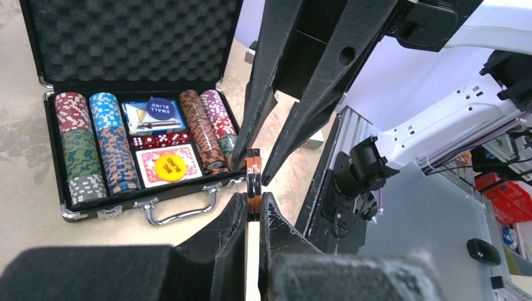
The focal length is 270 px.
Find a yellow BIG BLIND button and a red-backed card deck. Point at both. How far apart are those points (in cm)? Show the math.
Yellow BIG BLIND button: pixel (170, 165), depth ≈ 42.6 cm
Red-backed card deck: pixel (148, 156), depth ≈ 42.7 cm
Gap across the image ≈ 3.9 cm
Depth gap = 42.7 - 42.6 = 0.1 cm
Distance = √(gap across the image² + depth gap²) = √(3.9² + 0.1²) = 3.9 cm
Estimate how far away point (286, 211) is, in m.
0.521
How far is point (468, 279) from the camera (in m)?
0.638
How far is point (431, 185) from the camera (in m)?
0.784
